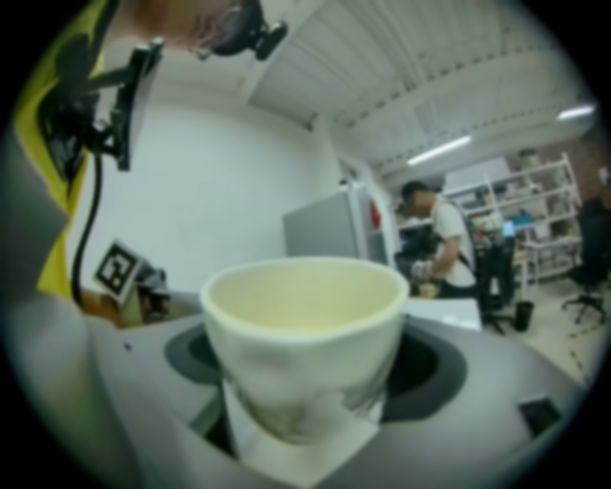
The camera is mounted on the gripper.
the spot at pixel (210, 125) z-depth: 0.82 m
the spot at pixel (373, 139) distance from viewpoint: 1.96 m
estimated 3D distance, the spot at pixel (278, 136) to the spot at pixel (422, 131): 2.34 m
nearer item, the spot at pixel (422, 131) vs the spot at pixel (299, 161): the spot at pixel (299, 161)
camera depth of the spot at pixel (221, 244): 0.82 m
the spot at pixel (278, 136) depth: 1.23 m
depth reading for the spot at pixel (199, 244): 0.74 m
